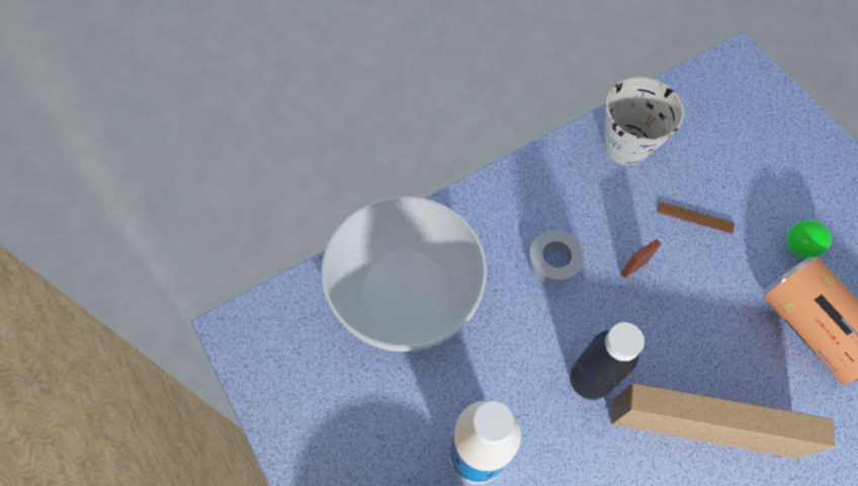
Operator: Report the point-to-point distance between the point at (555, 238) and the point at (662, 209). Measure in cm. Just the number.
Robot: 13.7
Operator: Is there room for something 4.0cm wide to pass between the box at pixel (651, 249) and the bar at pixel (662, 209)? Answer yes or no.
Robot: yes
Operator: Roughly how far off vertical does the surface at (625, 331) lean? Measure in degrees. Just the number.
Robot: 90
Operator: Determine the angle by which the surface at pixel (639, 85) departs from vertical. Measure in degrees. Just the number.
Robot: 11
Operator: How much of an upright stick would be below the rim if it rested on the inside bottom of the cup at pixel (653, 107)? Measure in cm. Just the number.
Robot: 7.6
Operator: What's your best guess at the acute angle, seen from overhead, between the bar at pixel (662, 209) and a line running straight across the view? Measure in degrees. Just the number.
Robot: 18
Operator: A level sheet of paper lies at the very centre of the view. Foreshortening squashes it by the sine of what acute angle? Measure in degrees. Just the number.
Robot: 65
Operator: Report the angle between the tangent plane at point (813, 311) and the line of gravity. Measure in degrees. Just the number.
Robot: 45
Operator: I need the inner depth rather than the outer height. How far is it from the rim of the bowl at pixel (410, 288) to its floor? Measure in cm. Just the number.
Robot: 5.8
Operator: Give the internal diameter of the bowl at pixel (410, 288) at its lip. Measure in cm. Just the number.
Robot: 16.1
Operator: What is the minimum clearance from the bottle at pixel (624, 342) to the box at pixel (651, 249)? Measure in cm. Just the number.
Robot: 9.9
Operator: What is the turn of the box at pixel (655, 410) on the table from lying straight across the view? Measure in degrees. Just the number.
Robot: 10
